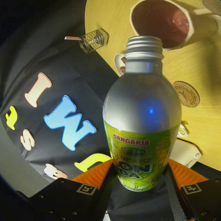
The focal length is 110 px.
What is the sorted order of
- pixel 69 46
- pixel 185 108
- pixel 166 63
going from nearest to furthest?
pixel 166 63
pixel 185 108
pixel 69 46

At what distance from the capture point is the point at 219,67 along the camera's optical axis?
0.126m

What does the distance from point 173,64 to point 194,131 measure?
12.94 inches

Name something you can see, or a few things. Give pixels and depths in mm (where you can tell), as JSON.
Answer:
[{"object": "round coaster", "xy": [186, 93], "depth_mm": 276}, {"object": "bottle", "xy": [142, 112], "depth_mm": 66}, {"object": "cup", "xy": [166, 22]}]

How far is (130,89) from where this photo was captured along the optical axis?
7.1 centimetres

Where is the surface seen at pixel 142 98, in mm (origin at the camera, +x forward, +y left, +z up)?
(67, -19, 9)

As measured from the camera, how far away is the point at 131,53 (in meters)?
0.070

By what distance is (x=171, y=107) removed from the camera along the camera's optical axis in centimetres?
6.7

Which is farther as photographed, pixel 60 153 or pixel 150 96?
pixel 60 153

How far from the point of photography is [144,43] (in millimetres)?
63

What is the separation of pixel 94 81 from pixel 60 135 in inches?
19.60

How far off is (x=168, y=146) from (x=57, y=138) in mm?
856

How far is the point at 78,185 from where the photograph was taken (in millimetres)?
74

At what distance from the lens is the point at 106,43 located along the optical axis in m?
0.442

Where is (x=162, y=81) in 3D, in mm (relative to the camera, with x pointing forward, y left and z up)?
(70, -35, 25)

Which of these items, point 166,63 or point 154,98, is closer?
point 154,98

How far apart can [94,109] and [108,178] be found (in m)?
0.643

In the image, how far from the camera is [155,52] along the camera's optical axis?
0.211ft
